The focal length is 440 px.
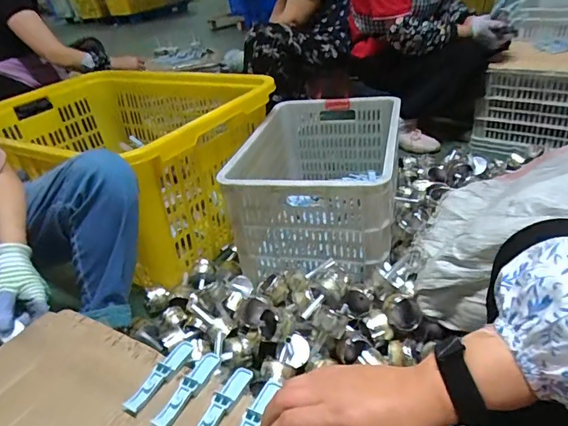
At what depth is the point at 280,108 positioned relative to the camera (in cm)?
138.2

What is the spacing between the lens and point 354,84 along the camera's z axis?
1.95 m

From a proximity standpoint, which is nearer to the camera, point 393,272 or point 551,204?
point 551,204

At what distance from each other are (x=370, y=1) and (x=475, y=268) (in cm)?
119.5

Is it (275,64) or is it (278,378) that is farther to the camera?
(275,64)

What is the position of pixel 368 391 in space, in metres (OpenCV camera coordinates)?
(0.065, 0.138, 0.336)

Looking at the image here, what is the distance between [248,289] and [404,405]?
2.237 ft

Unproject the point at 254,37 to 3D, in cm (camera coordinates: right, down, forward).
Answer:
(-11.6, -69.2, 171.6)

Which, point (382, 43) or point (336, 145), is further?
point (382, 43)

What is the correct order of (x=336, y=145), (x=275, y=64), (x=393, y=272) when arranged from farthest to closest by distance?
(x=275, y=64), (x=336, y=145), (x=393, y=272)

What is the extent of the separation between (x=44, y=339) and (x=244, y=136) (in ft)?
2.70

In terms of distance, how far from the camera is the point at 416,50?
1519mm

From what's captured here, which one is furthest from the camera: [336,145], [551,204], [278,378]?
[336,145]

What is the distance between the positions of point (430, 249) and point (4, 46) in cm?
182.5

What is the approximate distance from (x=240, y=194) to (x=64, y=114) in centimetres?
98.9

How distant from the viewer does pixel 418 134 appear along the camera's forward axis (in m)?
1.64

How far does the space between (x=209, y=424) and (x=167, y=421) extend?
4.6 cm

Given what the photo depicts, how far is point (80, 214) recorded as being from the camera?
0.73 meters

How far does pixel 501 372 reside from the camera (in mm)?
319

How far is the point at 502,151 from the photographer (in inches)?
58.93

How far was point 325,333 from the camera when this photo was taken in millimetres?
794

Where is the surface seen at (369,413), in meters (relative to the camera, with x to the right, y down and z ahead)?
(0.064, 0.149, 0.323)

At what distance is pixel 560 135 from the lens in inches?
54.20
